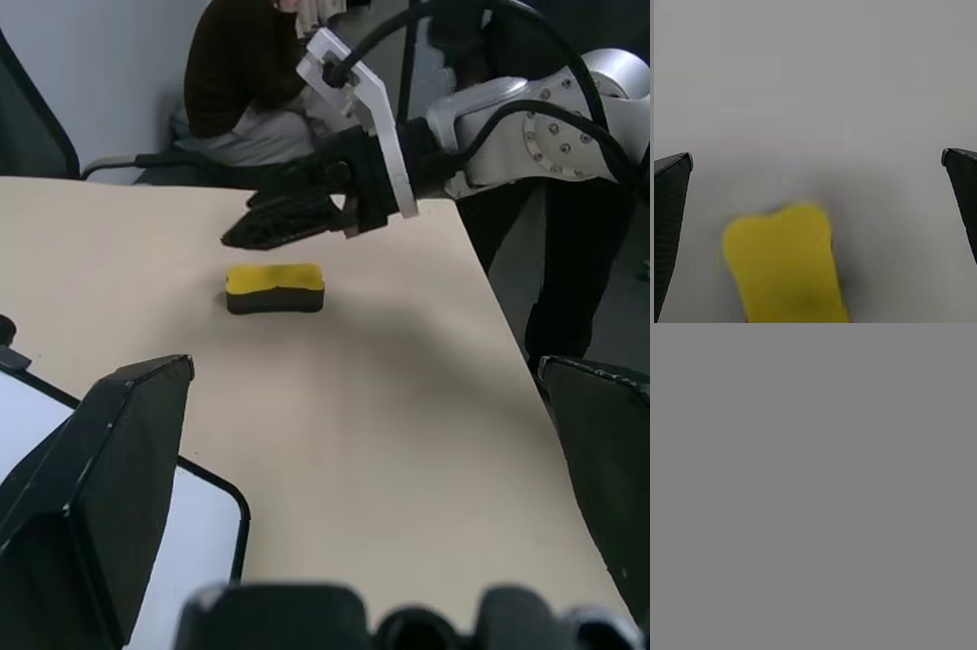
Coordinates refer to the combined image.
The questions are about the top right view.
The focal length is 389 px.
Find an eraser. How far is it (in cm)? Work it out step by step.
Position in the image: (791, 285)
Edge pixels: (744, 308), (838, 283)
Size in pixels = sqrt((838 - 744)^2 + (308 - 283)^2) = 97 px
Real size: about 3.1 cm
Depth = focal length * real size / size in pixels = 389 * 3.1 / 97 = 12.4 cm
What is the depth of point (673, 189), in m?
0.089
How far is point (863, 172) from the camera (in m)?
0.159
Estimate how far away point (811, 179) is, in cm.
15.9
